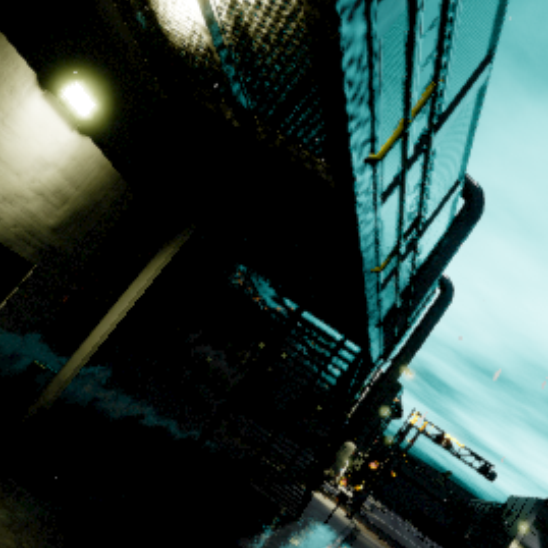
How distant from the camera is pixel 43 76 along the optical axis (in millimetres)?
6733

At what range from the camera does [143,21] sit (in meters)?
6.96

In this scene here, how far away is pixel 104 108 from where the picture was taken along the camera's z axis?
301 inches

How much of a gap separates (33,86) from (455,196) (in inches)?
920

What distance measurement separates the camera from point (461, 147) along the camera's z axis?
949 inches

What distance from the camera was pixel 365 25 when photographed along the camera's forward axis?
14.3ft

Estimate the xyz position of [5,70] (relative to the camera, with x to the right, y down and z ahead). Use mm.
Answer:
(-2264, -1747, 6361)

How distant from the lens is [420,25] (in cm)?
1378

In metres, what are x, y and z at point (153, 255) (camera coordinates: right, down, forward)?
(-1.69, -0.24, 10.21)

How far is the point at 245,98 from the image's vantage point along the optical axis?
6.91 metres

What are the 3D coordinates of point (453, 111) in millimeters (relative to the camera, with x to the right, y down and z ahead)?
(5418, -4814, 19160)

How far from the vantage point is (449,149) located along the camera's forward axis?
22.6 m

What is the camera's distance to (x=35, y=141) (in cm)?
710
